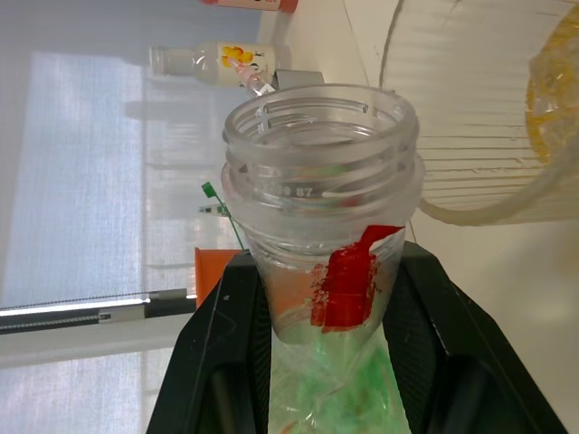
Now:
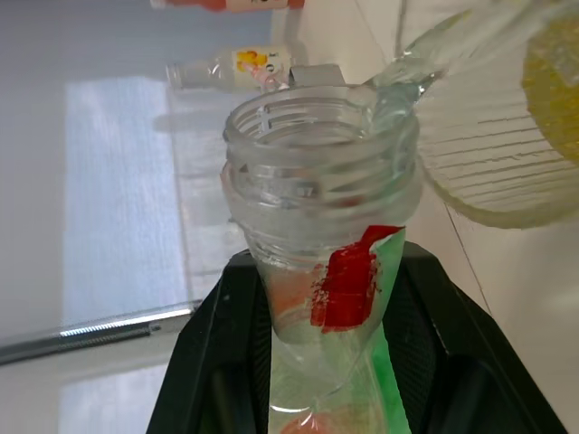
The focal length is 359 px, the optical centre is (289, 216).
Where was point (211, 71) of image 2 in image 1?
[195, 62]
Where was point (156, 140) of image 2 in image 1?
[128, 124]
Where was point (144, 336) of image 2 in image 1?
[91, 324]
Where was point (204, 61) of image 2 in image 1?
[188, 50]
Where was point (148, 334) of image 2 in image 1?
[96, 321]
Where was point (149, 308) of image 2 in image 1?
[100, 295]
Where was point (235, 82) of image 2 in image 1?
[218, 76]
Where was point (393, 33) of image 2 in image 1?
[377, 48]
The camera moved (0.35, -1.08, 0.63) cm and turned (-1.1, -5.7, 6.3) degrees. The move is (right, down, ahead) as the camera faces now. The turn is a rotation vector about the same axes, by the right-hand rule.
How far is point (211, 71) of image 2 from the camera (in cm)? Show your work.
Match in image 1: (195, 62)
Lens distortion: small
With the camera's turn undone = (195, 62) rotated by (1.1, 5.7, -6.3) degrees = (215, 67)
Parallax in x = 215 - 211 = 4 px, too small to triangulate
Depth ≈ 50.7 cm
